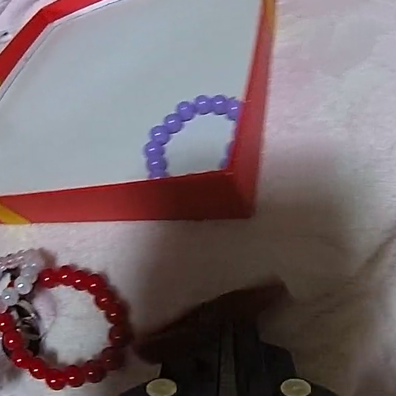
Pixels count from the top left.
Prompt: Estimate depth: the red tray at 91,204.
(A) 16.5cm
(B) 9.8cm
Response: (A) 16.5cm

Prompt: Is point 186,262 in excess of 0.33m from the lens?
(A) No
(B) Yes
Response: (A) No

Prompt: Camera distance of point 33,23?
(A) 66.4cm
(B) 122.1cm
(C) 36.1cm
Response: (C) 36.1cm

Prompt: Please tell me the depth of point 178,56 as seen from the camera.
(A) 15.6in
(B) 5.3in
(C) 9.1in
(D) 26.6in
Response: (C) 9.1in

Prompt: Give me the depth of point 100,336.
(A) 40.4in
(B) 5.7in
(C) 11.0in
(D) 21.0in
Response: (B) 5.7in

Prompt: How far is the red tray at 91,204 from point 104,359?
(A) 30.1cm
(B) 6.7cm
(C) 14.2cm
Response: (B) 6.7cm

